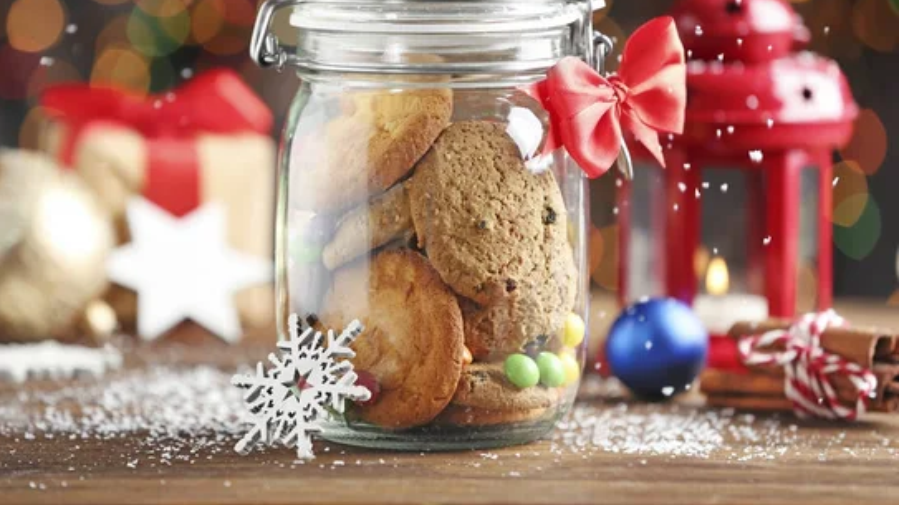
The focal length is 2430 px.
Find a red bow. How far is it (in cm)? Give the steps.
Location: (168, 108)
Endpoints: (40, 103), (270, 111)
Size in the image = sqrt((270 - 40)^2 + (111 - 103)^2) = 230 px
True size ≈ 10.3 cm
Depth = focal length * true size / size in the image = 2430 * 10.3 / 230 = 108.8 cm
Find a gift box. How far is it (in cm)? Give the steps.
Location: (174, 163)
Endpoints: (55, 86), (274, 222)
Size in the image = sqrt((274 - 55)^2 + (222 - 86)^2) = 258 px
True size ≈ 11.4 cm
Depth = focal length * true size / size in the image = 2430 * 11.4 / 258 = 107.4 cm
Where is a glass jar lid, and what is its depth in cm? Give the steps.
Location: (429, 20)
Endpoints: (257, 24), (601, 7)
Size in the image = sqrt((601 - 257)^2 + (24 - 7)^2) = 344 px
True size ≈ 12.0 cm
Depth = focal length * true size / size in the image = 2430 * 12.0 / 344 = 84.8 cm
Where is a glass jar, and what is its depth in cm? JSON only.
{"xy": [434, 196], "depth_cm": 82.0}
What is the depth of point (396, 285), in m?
0.827
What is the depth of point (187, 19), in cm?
127.2
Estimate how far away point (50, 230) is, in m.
1.009
